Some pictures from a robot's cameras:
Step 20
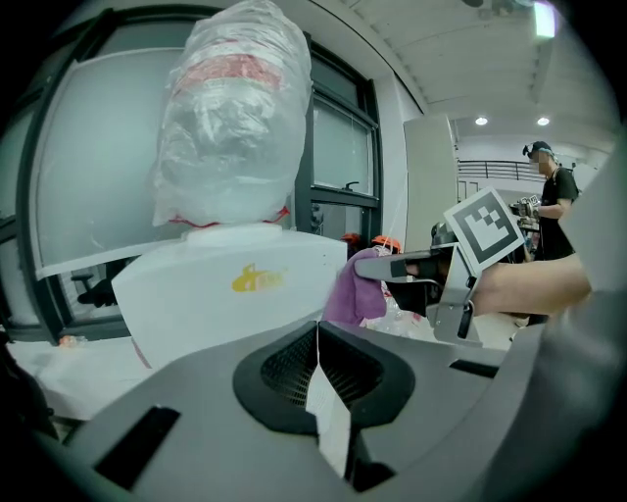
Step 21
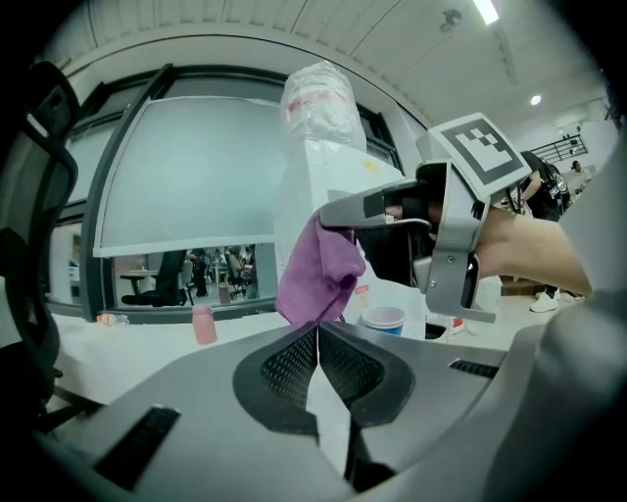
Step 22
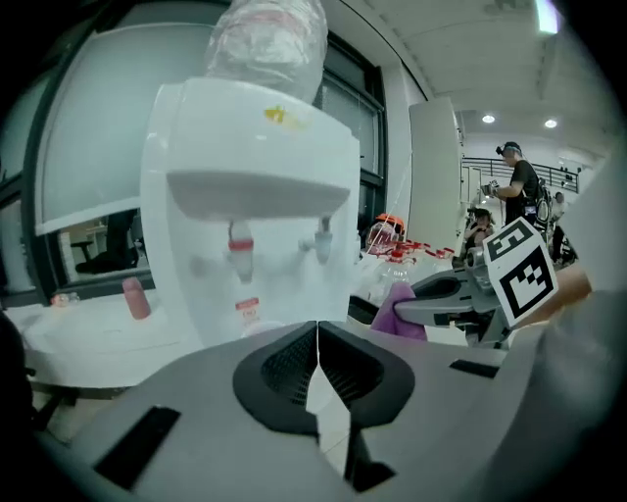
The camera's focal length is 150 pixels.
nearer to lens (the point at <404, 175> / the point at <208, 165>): The point at <208, 165>.
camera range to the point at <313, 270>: 26.2 centimetres.
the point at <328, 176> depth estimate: 19.2 centimetres.
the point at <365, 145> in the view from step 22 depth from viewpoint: 119.2 centimetres.
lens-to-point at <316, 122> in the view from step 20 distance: 88.5 centimetres.
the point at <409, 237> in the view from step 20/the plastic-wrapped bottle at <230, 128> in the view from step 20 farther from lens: The point at <409, 237> in the view from step 20.
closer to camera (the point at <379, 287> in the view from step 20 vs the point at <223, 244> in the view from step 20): The point at <223, 244> in the view from step 20.
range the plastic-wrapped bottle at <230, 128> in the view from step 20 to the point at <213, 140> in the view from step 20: 2.5 centimetres.
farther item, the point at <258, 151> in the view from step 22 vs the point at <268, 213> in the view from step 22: The point at <268, 213> in the view from step 22.
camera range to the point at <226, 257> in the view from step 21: 79.1 centimetres.
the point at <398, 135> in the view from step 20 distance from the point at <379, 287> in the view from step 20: 161.8 centimetres.
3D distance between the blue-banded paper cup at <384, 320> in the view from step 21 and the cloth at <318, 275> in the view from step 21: 13.8 centimetres.
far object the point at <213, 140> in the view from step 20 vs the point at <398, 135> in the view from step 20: The point at <398, 135> in the view from step 20.
